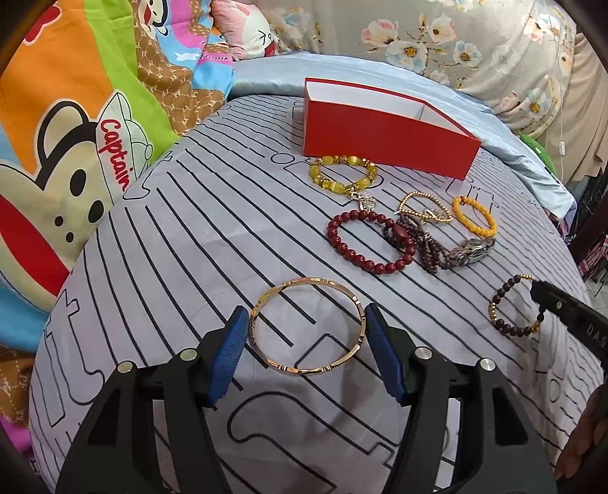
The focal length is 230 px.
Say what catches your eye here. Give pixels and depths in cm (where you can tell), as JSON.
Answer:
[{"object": "striped bed sheet", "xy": [182, 236], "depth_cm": 15.8}, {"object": "dark red bead bracelet", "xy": [371, 241]}, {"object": "metal wristwatch", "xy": [469, 251], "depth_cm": 16.7}, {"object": "yellow bead bracelet", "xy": [344, 179]}, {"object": "open red box", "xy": [384, 141], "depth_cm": 22.8}, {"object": "gold bangle", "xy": [306, 327]}]

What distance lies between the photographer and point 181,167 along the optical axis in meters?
0.21

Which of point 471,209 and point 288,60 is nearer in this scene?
point 471,209

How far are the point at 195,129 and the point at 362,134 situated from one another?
233mm

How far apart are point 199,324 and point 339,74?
2.285ft

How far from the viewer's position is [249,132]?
10.91 inches

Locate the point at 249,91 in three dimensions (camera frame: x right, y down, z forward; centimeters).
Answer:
(-11.6, -33.1, 40.8)

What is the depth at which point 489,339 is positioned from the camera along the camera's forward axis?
0.403 feet

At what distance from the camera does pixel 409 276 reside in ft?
0.52

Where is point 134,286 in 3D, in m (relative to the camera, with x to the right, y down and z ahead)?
(-0.115, 0.027, 0.127)

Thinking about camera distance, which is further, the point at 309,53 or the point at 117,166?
the point at 309,53

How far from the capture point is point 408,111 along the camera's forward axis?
0.35 metres

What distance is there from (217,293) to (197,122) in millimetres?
367

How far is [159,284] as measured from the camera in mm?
131

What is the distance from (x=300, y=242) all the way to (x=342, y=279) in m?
0.04

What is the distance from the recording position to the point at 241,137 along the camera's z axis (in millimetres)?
265

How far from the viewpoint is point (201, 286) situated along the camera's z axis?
13.5 cm

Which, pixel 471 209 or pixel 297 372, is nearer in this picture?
pixel 297 372
